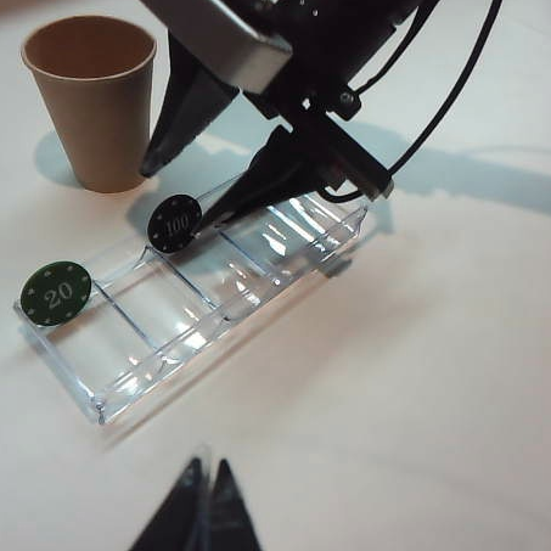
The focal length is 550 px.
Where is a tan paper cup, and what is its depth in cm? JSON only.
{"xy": [89, 63], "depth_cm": 36.2}
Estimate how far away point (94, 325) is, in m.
0.306
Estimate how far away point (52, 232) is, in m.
0.351
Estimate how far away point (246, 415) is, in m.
0.278
